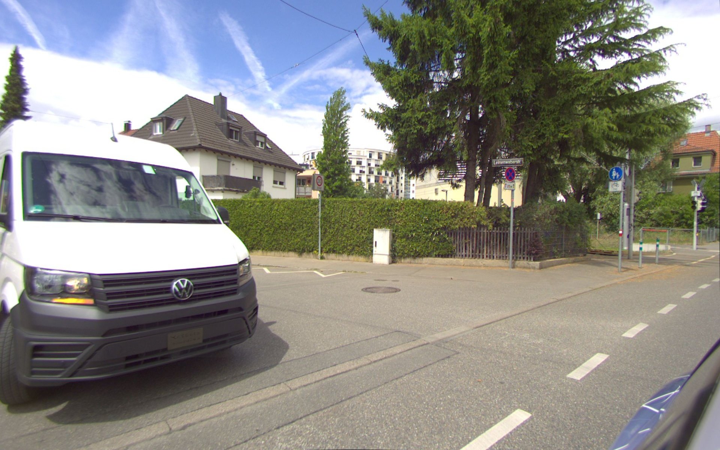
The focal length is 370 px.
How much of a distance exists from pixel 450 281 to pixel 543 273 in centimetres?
297

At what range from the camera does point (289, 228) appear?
49.2ft

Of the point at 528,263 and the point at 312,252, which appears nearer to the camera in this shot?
the point at 528,263

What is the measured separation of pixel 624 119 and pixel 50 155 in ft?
52.6

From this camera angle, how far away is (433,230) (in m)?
12.6

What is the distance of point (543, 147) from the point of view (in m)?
14.2

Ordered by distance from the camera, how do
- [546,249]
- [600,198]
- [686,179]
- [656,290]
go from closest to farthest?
[656,290], [546,249], [600,198], [686,179]

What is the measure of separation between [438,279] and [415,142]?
18.3 feet

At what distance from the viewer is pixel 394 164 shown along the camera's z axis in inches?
544

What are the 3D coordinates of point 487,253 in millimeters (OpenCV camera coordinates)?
(4192, 1004, 11796)

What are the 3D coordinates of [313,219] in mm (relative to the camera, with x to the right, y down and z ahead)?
(-1627, -44, 14459)

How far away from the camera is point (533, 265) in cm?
1137

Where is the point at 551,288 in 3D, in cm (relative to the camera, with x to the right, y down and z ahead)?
(426, 141, 810)

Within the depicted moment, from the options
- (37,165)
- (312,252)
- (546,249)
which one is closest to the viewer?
(37,165)

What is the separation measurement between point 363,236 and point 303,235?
2586 mm

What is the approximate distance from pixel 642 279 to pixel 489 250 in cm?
388

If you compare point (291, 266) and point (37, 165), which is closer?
point (37, 165)

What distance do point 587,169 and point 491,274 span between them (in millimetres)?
35598

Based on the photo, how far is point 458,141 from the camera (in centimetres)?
1202

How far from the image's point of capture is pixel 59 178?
448 centimetres

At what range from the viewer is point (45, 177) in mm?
4206

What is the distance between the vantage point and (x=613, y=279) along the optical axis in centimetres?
956
